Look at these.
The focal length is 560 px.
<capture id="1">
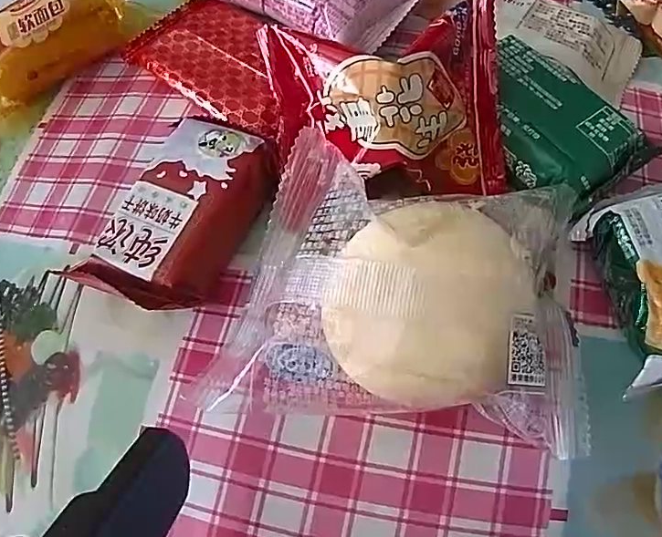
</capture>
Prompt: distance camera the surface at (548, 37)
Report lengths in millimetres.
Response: roughly 210 mm

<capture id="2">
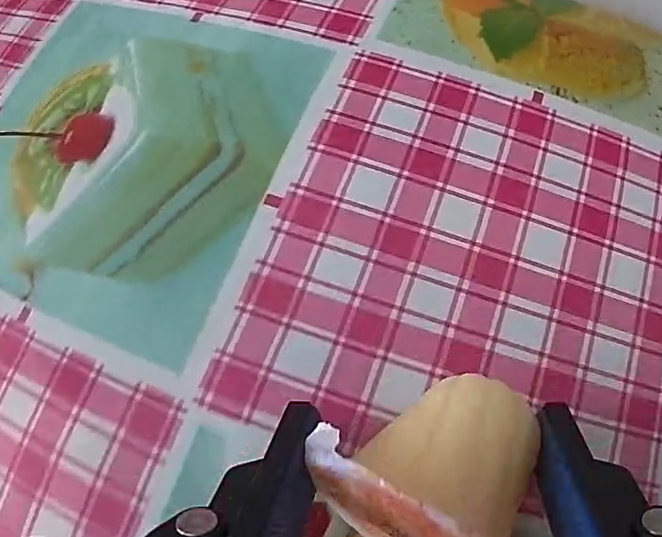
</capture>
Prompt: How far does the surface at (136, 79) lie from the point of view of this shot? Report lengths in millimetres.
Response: roughly 181 mm

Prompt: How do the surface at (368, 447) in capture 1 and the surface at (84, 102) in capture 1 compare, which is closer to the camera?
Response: the surface at (368, 447) in capture 1

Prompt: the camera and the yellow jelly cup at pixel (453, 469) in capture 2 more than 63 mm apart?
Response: yes

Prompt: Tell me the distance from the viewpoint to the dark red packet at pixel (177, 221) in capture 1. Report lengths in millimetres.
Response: roughly 178 mm

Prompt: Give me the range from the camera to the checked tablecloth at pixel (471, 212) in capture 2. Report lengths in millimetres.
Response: roughly 157 mm

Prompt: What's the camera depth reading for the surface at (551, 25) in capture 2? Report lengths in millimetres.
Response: roughly 185 mm

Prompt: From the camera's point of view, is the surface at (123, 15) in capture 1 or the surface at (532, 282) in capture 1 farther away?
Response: the surface at (123, 15) in capture 1

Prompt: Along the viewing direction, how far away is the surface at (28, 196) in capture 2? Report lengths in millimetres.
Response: roughly 166 mm

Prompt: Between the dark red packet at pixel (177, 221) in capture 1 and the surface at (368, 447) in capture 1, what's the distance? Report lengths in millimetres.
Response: roughly 92 mm

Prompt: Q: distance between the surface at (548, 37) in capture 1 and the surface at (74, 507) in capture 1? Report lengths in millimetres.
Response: roughly 231 mm

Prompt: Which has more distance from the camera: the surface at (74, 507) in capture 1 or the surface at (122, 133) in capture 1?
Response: the surface at (122, 133) in capture 1

